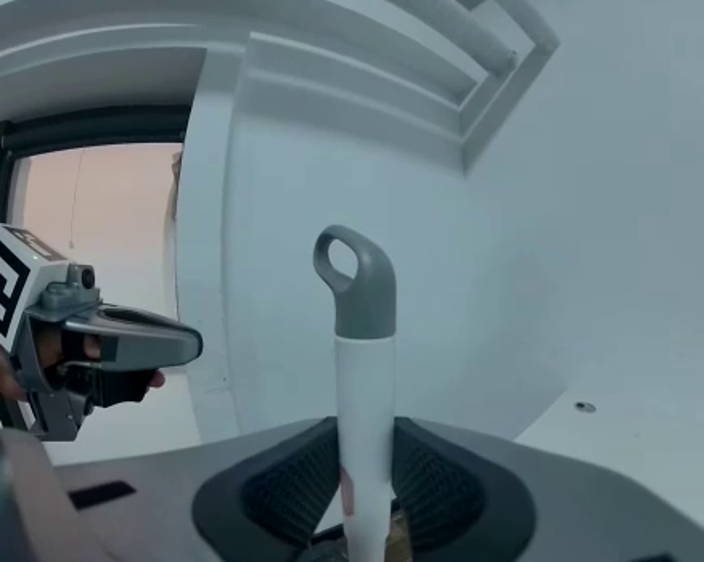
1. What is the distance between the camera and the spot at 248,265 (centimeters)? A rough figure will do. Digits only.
63
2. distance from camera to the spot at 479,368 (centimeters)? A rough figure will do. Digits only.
94
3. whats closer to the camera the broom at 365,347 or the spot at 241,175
broom at 365,347
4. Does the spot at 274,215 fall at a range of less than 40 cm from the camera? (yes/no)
no
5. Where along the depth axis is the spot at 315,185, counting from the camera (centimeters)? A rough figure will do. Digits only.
71
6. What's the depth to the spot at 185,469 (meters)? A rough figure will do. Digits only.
0.05
